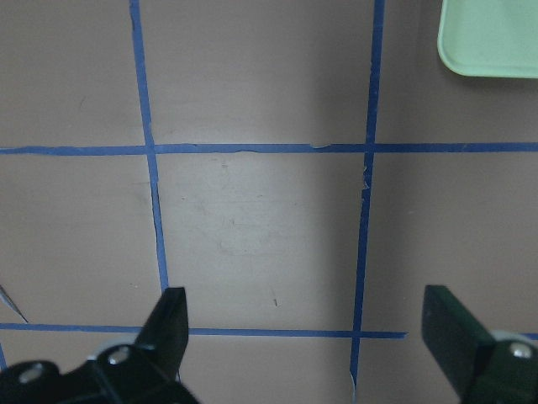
Prompt: How far do I need to slide sideways to line up with the pale green rectangular tray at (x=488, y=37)?
Options: right: 19.1cm | left: 19.1cm
Response: right: 19.1cm

Prompt: What is the vertical displacement of the pale green rectangular tray from the gripper axis in the gripper frame?
Options: up: 14.8cm | down: 14.8cm
Response: up: 14.8cm

